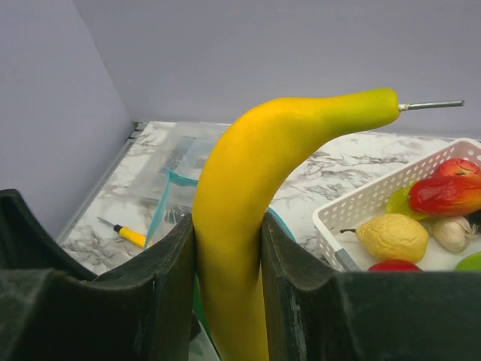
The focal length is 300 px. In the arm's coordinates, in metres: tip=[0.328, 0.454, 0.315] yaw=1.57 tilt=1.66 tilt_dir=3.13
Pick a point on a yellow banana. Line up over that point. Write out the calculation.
Yellow banana: pixel (259, 195)
Where the gripper would land: (230, 221)
Gap right in the picture ~ 0.018 m
Gap up in the picture ~ -0.015 m (as if seen from straight overhead; perspective puts the point's pixel above the landing spot)
Picture right, in the arm's axes = (cos(yaw), sin(yaw)) = (cos(1.57), sin(1.57)) = (0.001, 1.000)
Picture up, in the arm's axes = (-sin(yaw), cos(yaw)) = (-1.000, 0.001)
Move = gap right * picture right + gap up * picture up = 0.018 * (0.001, 1.000) + (-0.015) * (-1.000, 0.001) = (0.015, 0.018) m
New position = tip + move = (0.328, 0.454) + (0.015, 0.018) = (0.343, 0.472) m
Distance to move = sqrt(0.015**2 + 0.018**2) = 0.023 m
Lined up to begin with (within 0.02 m)? 0.023 >= 0.02, so no
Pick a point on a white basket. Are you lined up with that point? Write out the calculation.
White basket: pixel (353, 207)
Where the gripper would land: (230, 221)
Gap right in the picture ~ 0.137 m
Gap up in the picture ~ 0.189 m
Picture right, in the arm's axes = (cos(yaw), sin(yaw)) = (cos(1.57), sin(1.57)) = (0.001, 1.000)
Picture up, in the arm's axes = (-sin(yaw), cos(yaw)) = (-1.000, 0.001)
Move = gap right * picture right + gap up * picture up = 0.137 * (0.001, 1.000) + 0.189 * (-1.000, 0.001) = (-0.189, 0.137) m
New position = tip + move = (0.328, 0.454) + (-0.189, 0.137) = (0.139, 0.591) m
Distance to move = sqrt((-0.189)**2 + 0.137**2) = 0.233 m
Lined up (within 0.02 m)? 0.233 >= 0.02, so no
